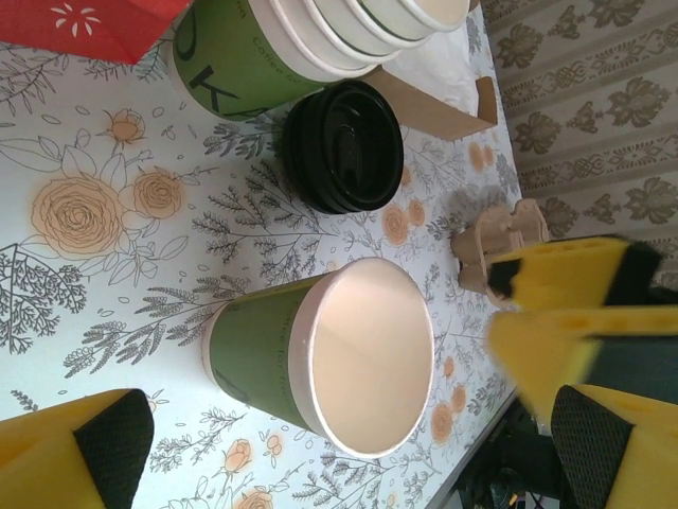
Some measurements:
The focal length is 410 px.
how much sideways and how much vertical for the gripper to target the flat black lid near (345,148)
(Unit: millimetres) Tell me briefly. 0 millimetres left and 8 millimetres up in the gripper frame.
